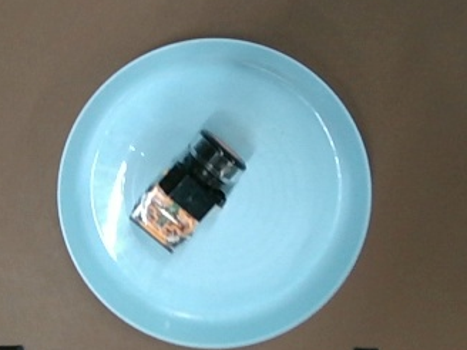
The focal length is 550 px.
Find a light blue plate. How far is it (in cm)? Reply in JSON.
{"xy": [271, 255], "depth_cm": 34.6}
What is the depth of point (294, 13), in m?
0.334
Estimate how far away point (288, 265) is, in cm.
34.7
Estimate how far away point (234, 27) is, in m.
0.334
